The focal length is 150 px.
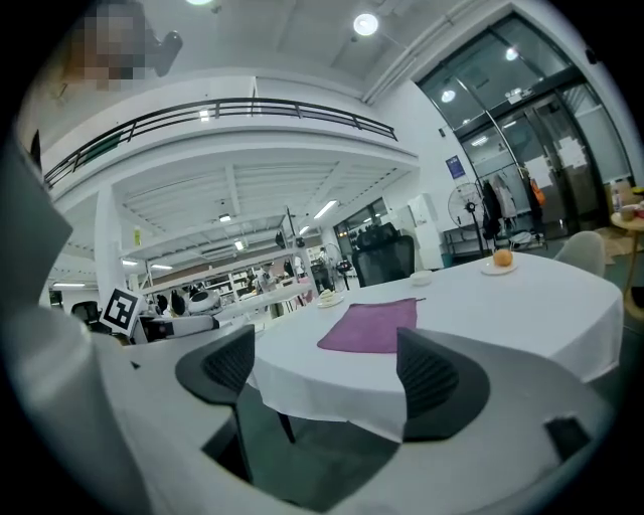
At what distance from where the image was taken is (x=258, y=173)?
2299 millimetres

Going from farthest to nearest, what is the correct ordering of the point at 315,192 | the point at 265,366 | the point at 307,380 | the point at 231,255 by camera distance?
the point at 231,255 > the point at 315,192 > the point at 265,366 > the point at 307,380

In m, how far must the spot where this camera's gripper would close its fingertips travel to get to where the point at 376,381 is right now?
0.26

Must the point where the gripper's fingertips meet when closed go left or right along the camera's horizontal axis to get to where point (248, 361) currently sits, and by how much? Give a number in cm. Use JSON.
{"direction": "left", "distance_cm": 3.6}

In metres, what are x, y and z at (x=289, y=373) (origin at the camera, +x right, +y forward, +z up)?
(-0.091, 0.341, -0.331)

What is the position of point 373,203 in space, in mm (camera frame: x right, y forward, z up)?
(1602, 4481, 1515)

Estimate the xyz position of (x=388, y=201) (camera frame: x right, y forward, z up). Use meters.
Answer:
(1.891, 3.998, 1.439)

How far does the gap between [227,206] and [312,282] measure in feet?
8.59

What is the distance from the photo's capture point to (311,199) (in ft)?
13.33

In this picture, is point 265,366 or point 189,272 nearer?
point 265,366

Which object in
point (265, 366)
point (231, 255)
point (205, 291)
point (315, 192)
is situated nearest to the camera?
point (265, 366)

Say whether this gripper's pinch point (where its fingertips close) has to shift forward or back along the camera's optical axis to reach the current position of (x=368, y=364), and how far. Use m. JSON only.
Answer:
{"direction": "forward", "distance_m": 0.182}

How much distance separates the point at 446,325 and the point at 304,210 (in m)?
4.44

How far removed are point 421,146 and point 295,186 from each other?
124.47 inches

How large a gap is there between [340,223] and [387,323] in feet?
15.09

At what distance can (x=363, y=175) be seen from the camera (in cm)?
353.9

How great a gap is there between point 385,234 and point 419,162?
128.42 inches

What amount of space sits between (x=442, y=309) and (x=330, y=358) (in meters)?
0.36

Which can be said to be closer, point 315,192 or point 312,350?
point 312,350

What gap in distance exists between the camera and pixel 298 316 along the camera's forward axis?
2.525 feet

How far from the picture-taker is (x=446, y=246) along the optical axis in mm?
2889

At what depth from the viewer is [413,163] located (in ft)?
9.57

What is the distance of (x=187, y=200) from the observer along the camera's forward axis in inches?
82.37

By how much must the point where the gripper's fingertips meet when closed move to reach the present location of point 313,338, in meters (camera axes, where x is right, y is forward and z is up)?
(-0.026, 0.384, -0.253)

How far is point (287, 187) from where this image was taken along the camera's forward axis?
3.08m

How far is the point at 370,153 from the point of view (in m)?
2.28

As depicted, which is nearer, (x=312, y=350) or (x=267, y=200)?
(x=312, y=350)
